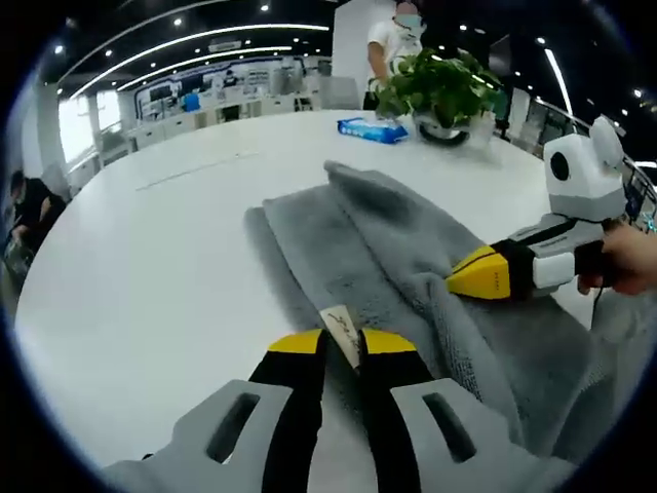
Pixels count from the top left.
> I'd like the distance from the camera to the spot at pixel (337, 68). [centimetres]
Close to 286 centimetres.
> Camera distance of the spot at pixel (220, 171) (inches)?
13 inches, roughly.
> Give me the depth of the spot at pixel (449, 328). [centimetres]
That's 11 centimetres.
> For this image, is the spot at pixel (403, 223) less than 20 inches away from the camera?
yes
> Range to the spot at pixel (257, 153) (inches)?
That's 16 inches.
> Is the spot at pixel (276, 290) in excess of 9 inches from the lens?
no
